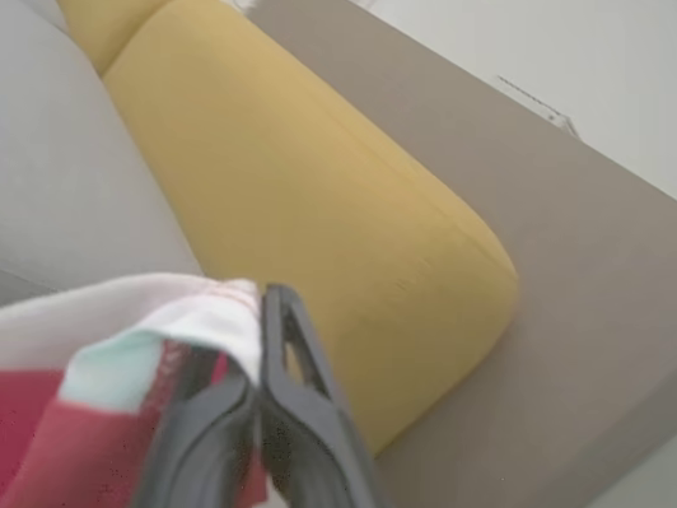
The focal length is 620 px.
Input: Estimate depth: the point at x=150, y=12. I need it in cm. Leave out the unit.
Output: 159.6
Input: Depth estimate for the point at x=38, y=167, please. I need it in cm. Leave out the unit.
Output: 69.4
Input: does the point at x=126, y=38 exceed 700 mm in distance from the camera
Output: Yes.
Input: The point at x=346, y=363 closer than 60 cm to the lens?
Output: No.
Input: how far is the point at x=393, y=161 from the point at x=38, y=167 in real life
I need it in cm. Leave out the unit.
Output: 50.9
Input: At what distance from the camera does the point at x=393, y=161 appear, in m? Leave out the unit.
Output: 0.959
